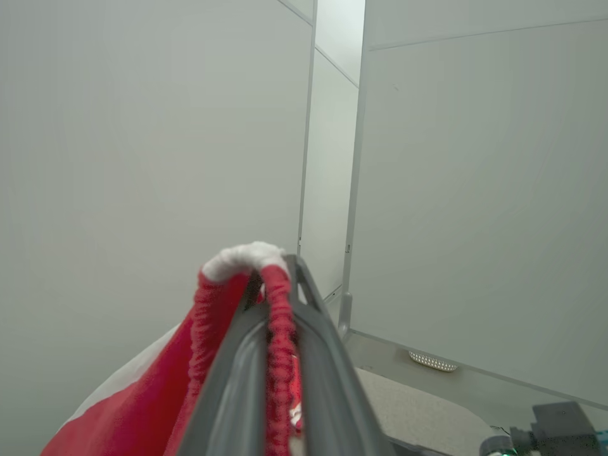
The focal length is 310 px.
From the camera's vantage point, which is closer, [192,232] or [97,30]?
[97,30]

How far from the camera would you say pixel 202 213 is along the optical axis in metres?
0.841

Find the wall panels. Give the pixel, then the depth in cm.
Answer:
(103, 127), 59.6 cm

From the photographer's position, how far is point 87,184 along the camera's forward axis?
23.00 inches

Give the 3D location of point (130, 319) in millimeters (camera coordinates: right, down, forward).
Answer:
(-412, 218, 704)

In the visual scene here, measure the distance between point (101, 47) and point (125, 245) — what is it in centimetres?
39.5

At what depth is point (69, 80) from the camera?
0.530m

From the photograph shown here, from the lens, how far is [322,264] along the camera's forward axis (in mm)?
1358

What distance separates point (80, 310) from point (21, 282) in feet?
0.414

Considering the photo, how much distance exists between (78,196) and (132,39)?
33.3 centimetres

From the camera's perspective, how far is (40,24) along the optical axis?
478 millimetres

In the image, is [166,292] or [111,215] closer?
[111,215]

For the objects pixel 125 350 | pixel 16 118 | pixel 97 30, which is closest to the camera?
pixel 16 118

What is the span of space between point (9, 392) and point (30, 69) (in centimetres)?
57.0

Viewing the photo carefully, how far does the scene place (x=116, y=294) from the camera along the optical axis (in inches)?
26.13

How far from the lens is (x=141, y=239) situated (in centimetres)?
70.2

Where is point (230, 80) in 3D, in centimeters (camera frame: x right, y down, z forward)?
(-18.6, -37.2, 78.6)

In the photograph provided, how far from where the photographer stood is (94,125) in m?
0.581
